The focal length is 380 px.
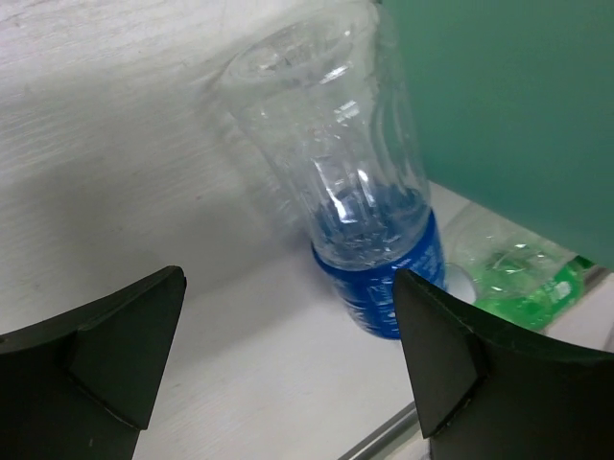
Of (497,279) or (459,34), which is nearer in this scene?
(459,34)

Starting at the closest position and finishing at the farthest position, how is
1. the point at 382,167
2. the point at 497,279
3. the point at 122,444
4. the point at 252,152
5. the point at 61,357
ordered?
the point at 61,357
the point at 122,444
the point at 252,152
the point at 382,167
the point at 497,279

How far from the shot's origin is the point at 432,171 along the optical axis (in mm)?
185

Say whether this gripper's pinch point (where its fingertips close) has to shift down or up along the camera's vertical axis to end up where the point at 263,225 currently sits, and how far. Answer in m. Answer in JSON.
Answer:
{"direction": "up", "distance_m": 0.021}

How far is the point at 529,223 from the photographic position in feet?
0.500

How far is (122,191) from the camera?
157mm

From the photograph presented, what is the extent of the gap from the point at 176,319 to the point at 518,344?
11.4 centimetres

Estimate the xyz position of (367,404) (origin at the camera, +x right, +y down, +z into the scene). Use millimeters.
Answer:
(61, 154, 336)

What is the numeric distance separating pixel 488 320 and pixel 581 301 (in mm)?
524

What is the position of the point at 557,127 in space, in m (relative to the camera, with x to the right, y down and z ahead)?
(0.084, -0.034, 0.121)

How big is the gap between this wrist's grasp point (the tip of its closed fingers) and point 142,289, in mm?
55

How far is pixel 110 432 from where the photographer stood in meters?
0.096

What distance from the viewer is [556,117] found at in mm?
120

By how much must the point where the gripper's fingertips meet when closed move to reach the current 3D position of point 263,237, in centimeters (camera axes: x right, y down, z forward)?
(-1.4, -1.5, 5.3)

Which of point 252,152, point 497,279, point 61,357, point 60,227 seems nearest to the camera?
point 61,357

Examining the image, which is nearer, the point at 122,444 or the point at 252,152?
the point at 122,444

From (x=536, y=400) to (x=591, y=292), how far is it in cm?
56.9

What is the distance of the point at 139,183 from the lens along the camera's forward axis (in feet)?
0.522

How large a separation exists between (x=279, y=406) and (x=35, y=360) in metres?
0.231

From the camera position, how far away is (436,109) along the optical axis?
6.54 inches

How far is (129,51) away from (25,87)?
0.037 metres

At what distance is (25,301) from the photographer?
156mm

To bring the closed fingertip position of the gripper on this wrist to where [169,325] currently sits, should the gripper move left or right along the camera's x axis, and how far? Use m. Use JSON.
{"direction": "left", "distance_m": 0.042}

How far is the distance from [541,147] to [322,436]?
288mm

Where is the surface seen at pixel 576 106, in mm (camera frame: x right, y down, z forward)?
(84, -39, 114)

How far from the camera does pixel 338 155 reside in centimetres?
20.1
